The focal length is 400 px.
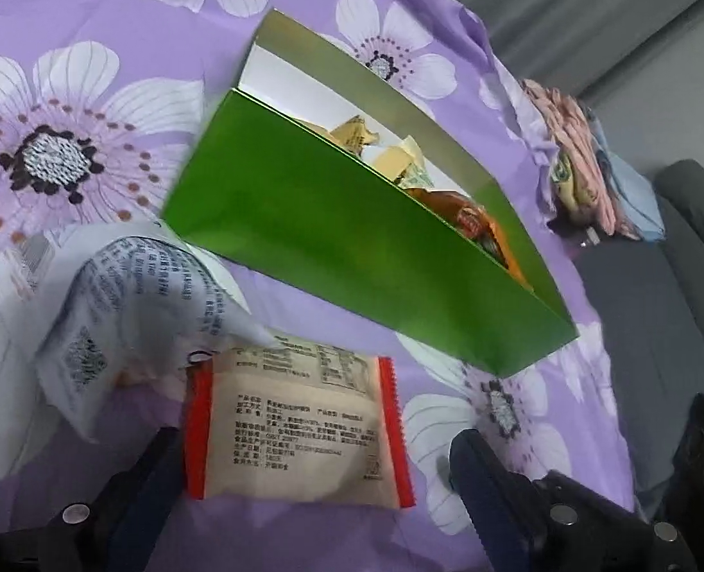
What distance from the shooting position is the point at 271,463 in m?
0.116

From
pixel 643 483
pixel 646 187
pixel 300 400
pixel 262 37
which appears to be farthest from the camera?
pixel 646 187

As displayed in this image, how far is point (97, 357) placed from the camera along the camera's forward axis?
0.263ft

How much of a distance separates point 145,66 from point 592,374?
85.3 centimetres

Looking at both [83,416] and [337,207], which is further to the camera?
[337,207]

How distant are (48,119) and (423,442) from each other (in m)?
0.244

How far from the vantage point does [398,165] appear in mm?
231

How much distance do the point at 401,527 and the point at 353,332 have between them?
97 mm

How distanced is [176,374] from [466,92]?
0.623 meters

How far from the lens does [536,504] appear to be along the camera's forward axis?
74 mm

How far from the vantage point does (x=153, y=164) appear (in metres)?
0.171

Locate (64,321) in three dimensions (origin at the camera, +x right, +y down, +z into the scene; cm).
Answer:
(-7.0, 0.7, 7.7)

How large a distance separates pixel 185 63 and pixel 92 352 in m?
0.258

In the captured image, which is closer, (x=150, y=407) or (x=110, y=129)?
(x=150, y=407)

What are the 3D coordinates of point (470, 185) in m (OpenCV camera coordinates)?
(0.122, -0.105, 0.386)

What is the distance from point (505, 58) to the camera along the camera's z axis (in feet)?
3.541

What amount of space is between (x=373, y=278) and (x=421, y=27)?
522mm

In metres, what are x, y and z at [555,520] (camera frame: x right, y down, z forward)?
(0.046, 0.049, 0.067)

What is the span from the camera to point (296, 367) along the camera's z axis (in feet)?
0.464

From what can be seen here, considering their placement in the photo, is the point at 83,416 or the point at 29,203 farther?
the point at 29,203

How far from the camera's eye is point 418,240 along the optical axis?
0.558ft

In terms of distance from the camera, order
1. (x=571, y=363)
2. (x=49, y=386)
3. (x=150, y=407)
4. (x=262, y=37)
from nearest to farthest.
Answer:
(x=49, y=386)
(x=150, y=407)
(x=262, y=37)
(x=571, y=363)

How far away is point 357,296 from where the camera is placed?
19.7cm
